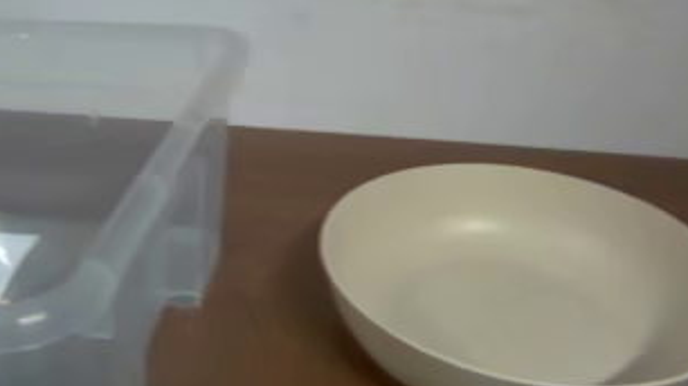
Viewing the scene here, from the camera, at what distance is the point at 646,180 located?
59.0 centimetres

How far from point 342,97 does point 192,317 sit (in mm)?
290

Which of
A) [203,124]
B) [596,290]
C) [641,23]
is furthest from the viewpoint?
[641,23]

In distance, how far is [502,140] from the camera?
634 mm

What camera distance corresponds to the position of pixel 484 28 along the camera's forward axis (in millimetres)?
595

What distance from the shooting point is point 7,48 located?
0.42 m

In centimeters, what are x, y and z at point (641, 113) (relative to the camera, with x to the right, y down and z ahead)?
(23.3, -6.4, 61.7)

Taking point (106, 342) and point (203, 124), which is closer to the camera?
point (106, 342)

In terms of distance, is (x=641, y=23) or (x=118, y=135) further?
(x=641, y=23)

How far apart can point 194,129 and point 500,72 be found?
0.38 m

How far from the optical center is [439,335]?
395mm

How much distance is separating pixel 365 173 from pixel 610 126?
21.2 cm

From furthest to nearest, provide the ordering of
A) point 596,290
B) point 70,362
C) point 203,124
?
point 596,290
point 203,124
point 70,362

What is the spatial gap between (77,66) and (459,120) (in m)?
0.33

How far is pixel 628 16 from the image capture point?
58.4cm

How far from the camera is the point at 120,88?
16.77 inches

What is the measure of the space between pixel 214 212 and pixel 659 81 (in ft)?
1.26

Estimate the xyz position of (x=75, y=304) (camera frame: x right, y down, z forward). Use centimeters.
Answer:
(-7.4, 3.1, 19.3)

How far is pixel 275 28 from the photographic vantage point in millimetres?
604

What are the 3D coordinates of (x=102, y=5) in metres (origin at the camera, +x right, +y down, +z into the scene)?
(-0.208, -0.162, 0.603)

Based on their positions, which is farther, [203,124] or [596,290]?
[596,290]

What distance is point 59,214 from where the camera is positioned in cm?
46.8

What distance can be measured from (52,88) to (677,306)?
369mm
